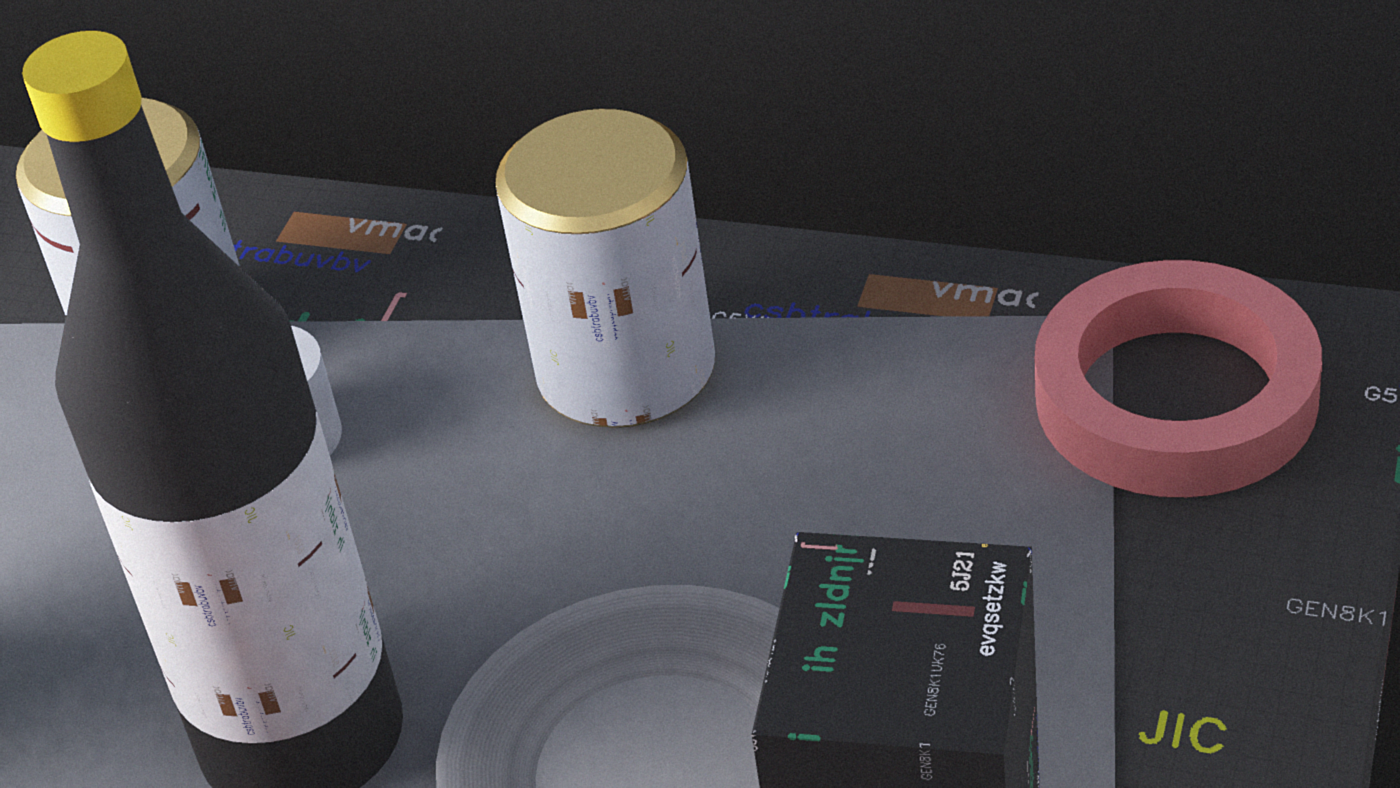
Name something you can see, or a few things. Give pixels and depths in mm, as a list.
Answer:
- can (608, 266): 984 mm
- bottle (207, 457): 804 mm

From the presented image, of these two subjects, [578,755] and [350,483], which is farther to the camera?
[350,483]

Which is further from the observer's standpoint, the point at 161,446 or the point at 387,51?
the point at 387,51

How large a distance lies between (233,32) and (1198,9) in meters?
0.56

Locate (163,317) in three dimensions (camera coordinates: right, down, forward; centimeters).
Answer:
(-16.1, -2.3, 78.3)

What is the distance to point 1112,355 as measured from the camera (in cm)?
104.6

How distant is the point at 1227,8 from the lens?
1.30 m

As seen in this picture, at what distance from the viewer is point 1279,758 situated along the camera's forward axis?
895mm

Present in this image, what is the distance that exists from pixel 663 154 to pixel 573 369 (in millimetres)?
94

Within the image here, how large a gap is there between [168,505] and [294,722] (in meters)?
0.11

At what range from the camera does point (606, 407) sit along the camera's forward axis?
3.395ft

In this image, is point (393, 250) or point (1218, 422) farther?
point (393, 250)

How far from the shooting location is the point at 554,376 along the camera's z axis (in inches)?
40.79

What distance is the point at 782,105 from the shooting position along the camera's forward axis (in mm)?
1430

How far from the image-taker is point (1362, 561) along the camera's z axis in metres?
0.95

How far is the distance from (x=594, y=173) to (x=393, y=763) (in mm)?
234

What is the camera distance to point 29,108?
5.260ft

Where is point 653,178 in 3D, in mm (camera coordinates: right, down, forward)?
(-18, -81, 985)
